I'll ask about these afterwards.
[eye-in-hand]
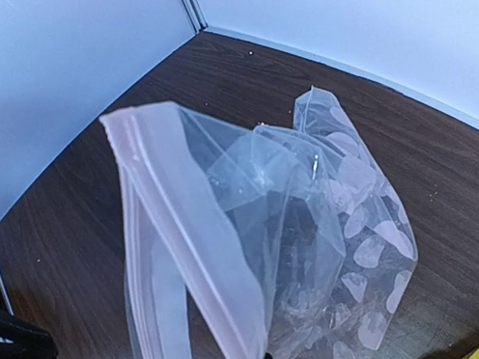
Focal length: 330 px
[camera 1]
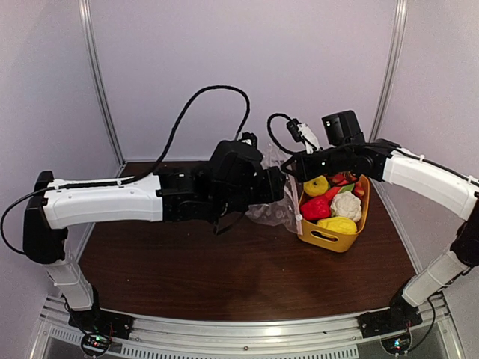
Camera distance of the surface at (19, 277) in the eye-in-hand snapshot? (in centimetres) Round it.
Estimated at 48 cm.
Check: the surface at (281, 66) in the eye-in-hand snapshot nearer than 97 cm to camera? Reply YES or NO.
YES
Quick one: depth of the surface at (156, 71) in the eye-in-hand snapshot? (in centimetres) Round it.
It's about 70 cm away.
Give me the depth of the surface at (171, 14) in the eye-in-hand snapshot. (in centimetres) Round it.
75 cm, roughly.
